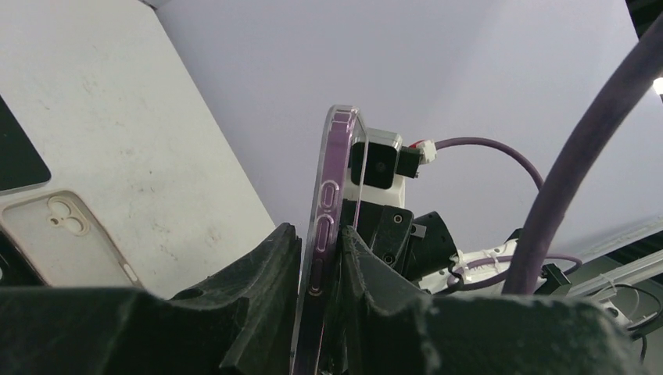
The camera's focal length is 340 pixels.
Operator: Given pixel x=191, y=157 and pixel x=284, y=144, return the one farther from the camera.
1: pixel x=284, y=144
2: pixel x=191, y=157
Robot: 1: pixel x=284, y=144
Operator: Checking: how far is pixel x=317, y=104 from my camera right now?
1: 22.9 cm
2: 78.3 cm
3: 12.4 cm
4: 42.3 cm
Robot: 2: 78.3 cm
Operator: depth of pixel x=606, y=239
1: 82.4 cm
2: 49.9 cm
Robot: 1: 82.4 cm
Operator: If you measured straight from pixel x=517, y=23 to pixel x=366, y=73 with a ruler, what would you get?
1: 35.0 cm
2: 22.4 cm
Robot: 1: 35.0 cm
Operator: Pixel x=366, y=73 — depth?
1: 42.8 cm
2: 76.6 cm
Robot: 2: 76.6 cm
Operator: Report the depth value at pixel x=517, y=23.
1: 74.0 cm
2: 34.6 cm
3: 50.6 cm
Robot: 1: 74.0 cm
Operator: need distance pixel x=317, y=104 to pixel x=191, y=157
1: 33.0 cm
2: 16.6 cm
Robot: 1: 33.0 cm
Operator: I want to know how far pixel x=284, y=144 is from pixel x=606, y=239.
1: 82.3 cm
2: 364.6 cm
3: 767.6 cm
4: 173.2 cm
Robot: 1: 82.3 cm
